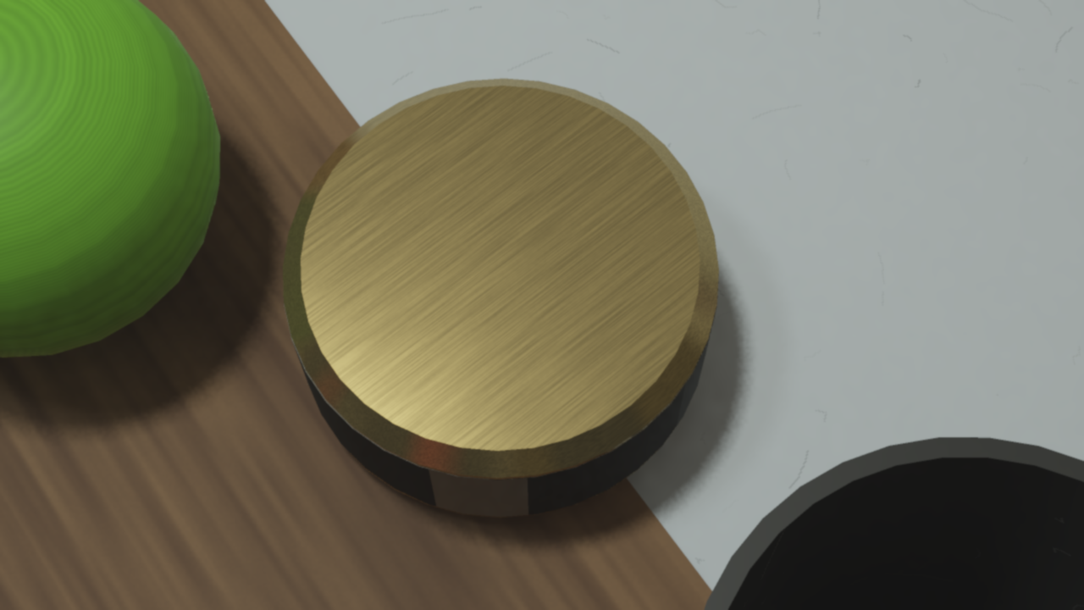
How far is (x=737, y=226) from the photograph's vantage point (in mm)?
376

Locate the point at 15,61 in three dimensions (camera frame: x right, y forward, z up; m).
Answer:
(-0.094, 0.308, 0.043)

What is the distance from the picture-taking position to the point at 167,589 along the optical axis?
34.4cm

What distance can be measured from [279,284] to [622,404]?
0.291 feet

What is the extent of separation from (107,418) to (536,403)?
0.315ft

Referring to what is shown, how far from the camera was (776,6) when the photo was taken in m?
0.397

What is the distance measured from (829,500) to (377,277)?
4.69 inches

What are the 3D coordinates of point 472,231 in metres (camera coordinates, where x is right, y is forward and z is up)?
(-0.013, 0.335, 0.014)

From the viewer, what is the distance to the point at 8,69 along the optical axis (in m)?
0.307

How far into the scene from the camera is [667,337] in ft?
1.071

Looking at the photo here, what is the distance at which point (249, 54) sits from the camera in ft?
1.283

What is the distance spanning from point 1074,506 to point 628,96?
6.69 inches

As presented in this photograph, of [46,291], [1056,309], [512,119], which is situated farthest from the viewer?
[1056,309]

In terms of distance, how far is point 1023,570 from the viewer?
0.884 feet

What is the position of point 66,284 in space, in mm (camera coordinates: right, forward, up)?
(-87, 315, 4)

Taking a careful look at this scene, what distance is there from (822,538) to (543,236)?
101 millimetres

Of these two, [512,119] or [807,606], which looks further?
[512,119]

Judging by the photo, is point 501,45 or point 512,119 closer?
point 512,119

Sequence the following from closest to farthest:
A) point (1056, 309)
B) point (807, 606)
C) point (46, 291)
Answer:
point (807, 606) < point (46, 291) < point (1056, 309)

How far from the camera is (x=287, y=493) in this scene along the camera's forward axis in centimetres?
35.1

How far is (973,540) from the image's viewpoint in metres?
0.267

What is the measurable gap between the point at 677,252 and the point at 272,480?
0.095 m
